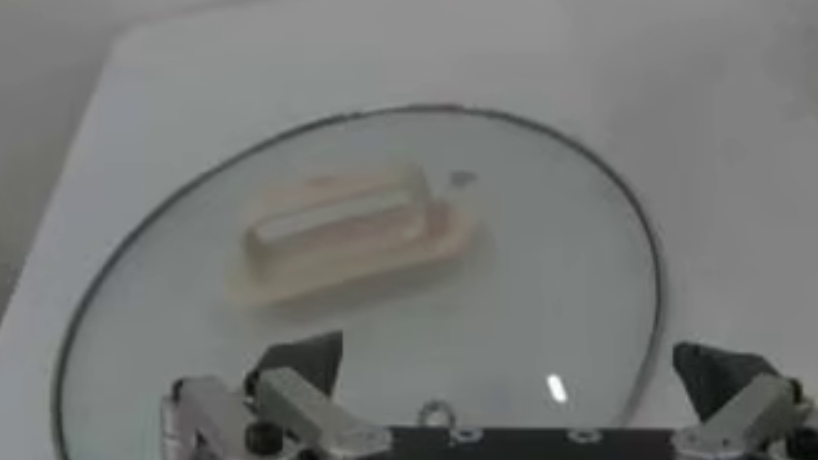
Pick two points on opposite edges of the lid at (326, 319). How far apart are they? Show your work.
Physical size ≈ 28.2 cm
Endpoints: (54, 410), (640, 214)
Apparent size = √((640 − 54)² + (410 − 214)²) = 618 px
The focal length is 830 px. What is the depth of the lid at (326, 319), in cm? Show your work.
Distance from the camera = focal length × physical size ÷ apparent size = 830 × 28.2 ÷ 618 = 37.9 cm
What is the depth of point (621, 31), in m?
0.539
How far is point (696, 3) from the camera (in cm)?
55.0
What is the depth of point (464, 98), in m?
0.504
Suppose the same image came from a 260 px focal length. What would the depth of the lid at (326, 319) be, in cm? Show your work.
Distance from the camera = focal length × physical size ÷ apparent size = 260 × 28.2 ÷ 618 = 11.9 cm
